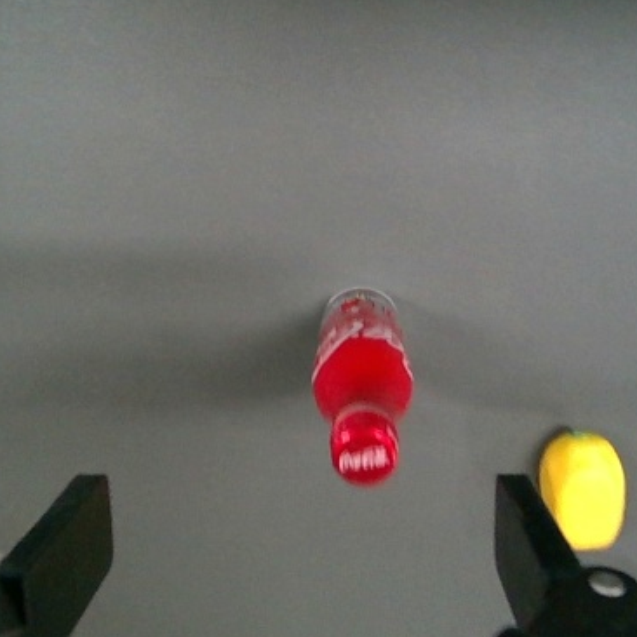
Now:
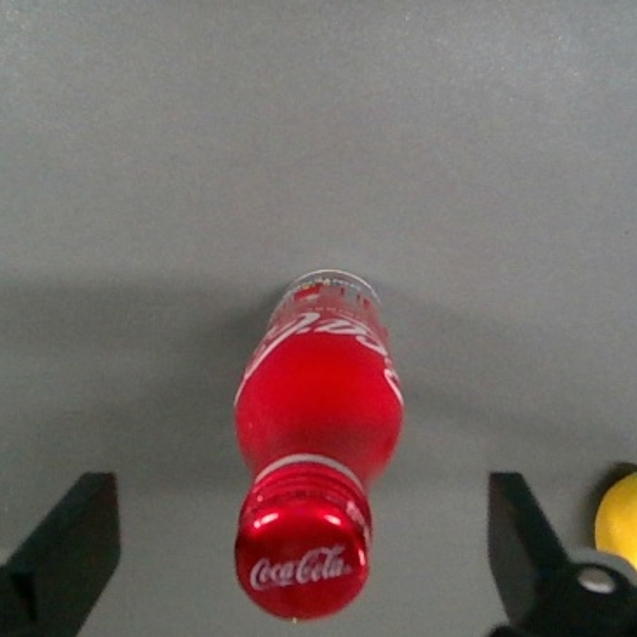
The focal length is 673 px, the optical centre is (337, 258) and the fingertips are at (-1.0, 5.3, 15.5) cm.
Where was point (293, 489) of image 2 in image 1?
[359, 421]
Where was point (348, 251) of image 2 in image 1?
[376, 273]
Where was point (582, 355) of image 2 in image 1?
[534, 350]
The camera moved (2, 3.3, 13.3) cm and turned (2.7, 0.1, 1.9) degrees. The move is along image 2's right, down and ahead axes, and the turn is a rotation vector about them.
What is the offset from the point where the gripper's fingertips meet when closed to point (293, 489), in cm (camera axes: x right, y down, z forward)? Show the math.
Same point in image 1: (359, 421)
Lens distortion: small
Corrected for the turn = (359, 421) rotated by (-2.7, -0.1, -1.9) degrees = (364, 454)
Parallax in x = 364 - 293 = 71 px
Pixels from centre = 364 - 337 = 27 px
Depth = (focal length × move right - pixels from centre × move ahead) / parallax = (673 × 2 - 27 × 13.3) / 71 = (1346 - 359.1) / 71 = 986.9 / 71 = 13.9 cm
Right of the camera = (x - centre x) × depth / focal length = (293 - 337) × 13.9 / 673 = -0.9 cm
Down from the camera = (y - centre y) × depth / focal length = (489 - 258) × 13.9 / 673 = 4.8 cm
Offset = (right, down, depth) - fingertips = (-0.9, 4.8, 13.9) - (-1.0, 5.3, 15.5) = (0.1, -0.5, -1.6) cm
Would the fingertips close on that exact spot? yes
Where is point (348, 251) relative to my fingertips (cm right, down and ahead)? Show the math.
Same point in image 1: (376, 273)
Lens distortion: small
Corrected for the turn = (376, 273) rotated by (-2.7, -0.1, -1.9) degrees = (376, 303)
Parallax in y = 303 - 251 = 52 px
Pixels from centre = 303 - 258 = 45 px
Depth = (focal length × move down - pixels from centre × move ahead) / parallax = (673 × 3.3 - 45 × 13.3) / 52 = (2220.9 - 598.5) / 52 = 1622.4 / 52 = 31.2 cm
Right of the camera = (x - centre x) × depth / focal length = (348 - 337) × 31.2 / 673 = 0.5 cm
Down from the camera = (y - centre y) × depth / focal length = (251 - 258) × 31.2 / 673 = -0.3 cm
Offset = (right, down, depth) - fingertips = (0.5, -0.3, 31.2) - (-1.0, 5.3, 15.5) = (1.5, -5.6, 15.7) cm
Would the fingertips close on that exact spot? no
